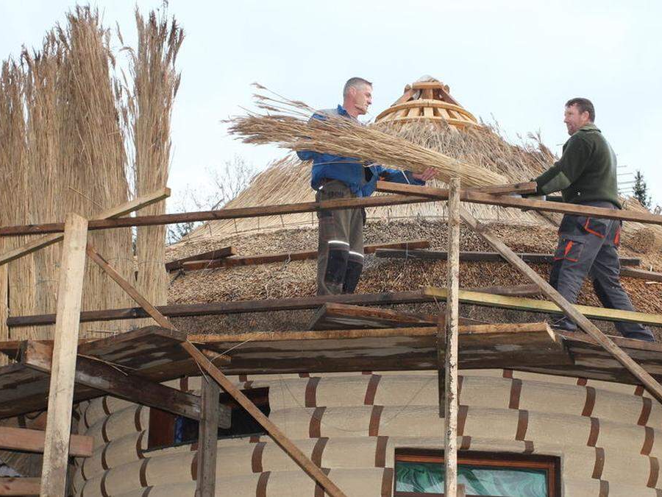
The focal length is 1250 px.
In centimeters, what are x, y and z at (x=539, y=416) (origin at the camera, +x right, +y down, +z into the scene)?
(134, 108, 803)

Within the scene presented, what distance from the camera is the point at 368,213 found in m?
10.3

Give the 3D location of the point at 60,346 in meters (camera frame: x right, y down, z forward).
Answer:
(-1.49, 0.54, 6.91)

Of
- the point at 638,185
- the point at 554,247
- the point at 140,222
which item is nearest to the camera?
the point at 140,222

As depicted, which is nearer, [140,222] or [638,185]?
[140,222]

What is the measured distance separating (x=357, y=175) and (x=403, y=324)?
1372mm

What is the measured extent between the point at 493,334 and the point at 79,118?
143 inches

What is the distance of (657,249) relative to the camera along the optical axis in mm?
10051

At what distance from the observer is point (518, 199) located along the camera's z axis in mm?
7161

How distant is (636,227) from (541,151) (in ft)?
3.20

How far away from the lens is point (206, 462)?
25.8 ft

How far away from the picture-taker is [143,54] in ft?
28.1

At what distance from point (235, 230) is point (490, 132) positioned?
2392mm

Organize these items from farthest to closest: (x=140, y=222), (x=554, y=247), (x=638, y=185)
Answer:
(x=638, y=185), (x=554, y=247), (x=140, y=222)

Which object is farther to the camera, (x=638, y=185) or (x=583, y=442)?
(x=638, y=185)

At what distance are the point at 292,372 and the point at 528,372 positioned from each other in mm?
1541

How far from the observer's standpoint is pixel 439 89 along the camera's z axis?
12200 mm

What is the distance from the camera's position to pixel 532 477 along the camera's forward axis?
799 centimetres

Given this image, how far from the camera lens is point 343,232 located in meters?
8.20

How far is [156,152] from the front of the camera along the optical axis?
8.62m

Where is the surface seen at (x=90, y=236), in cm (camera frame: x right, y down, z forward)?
(-162, -8, 849)

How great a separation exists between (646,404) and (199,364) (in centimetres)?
296
